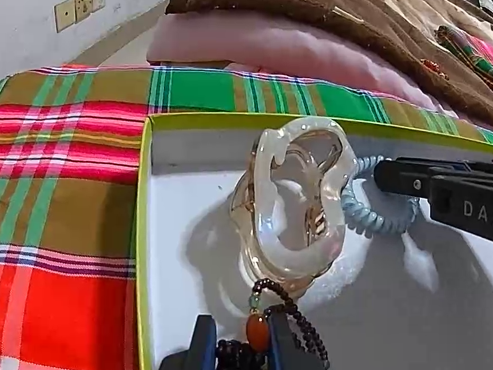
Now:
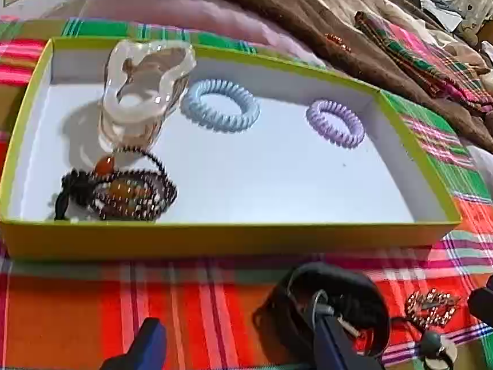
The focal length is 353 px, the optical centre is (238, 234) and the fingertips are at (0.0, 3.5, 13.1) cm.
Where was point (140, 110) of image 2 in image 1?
[314, 258]
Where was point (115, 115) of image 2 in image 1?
[279, 264]
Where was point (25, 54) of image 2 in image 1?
[105, 125]
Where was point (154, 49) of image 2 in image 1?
[295, 133]
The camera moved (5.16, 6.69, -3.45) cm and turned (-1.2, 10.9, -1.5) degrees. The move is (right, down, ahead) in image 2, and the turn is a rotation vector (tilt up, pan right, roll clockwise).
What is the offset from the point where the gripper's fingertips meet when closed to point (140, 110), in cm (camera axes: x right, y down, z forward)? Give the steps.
In image 1: (314, 258)
Lens distortion: noticeable, but triangulation still works here
Without the rotation = (314, 258) rotated by (1.2, -10.9, 1.5) degrees = (245, 251)
Disparity in y = 251 - 110 = 141 px
Pixels from centre = 251 - 234 = 17 px
Depth = (focal length * move down - pixels from centre * move ahead) / disparity = (353 * 6.69 - 17 * (-3.45)) / 141 = (2361.57 - (-58.65)) / 141 = 2420.22 / 141 = 17.2 cm
Right of the camera ≈ -5.1 cm
Down from the camera ≈ -6.5 cm
From the fingertips = (right, down, depth) - fingertips = (-5.1, -6.5, 17.2) - (0.0, 3.5, 13.1) = (-5.1, -10.0, 4.1) cm
Between the fingers? no
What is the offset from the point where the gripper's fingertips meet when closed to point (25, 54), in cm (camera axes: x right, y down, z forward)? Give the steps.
In image 1: (105, 125)
Lens distortion: too large to triangulate
Depth ≈ 20.8 cm
Right of the camera ≈ -16.3 cm
Down from the camera ≈ -13.8 cm
From the fingertips = (right, down, depth) - fingertips = (-16.3, -13.8, 20.8) - (0.0, 3.5, 13.1) = (-16.3, -17.3, 7.7) cm
Between the fingers? no
